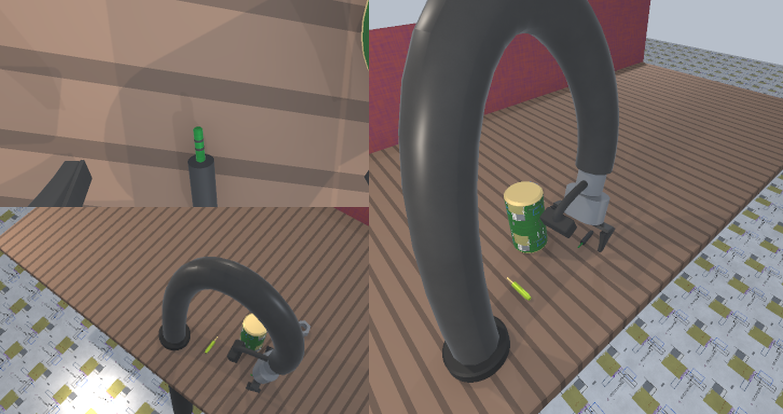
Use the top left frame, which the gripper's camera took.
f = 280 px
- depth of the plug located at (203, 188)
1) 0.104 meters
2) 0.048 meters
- 1)
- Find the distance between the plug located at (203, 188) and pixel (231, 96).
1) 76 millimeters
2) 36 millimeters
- 2)
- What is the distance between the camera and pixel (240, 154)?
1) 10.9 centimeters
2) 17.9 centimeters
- 1)
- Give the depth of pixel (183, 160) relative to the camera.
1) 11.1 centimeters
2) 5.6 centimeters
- 1)
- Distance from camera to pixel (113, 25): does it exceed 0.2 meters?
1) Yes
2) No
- 2)
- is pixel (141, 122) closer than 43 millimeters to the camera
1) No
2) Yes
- 1)
